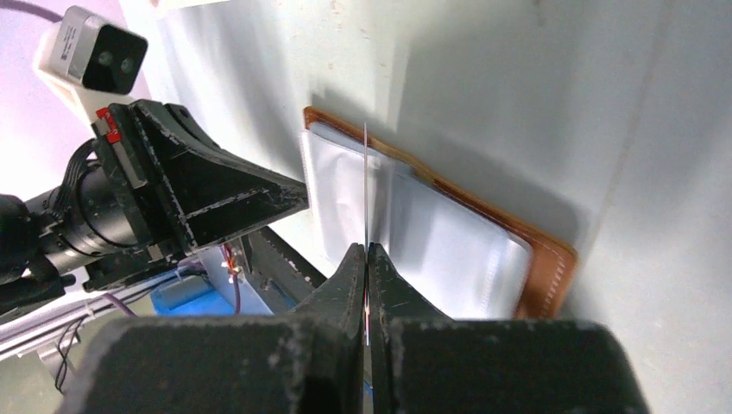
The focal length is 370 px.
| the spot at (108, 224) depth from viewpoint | 232 mm. |
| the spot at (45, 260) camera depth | 242 mm. |
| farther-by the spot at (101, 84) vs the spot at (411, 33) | 98 mm. |
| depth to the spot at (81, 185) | 234 mm. |
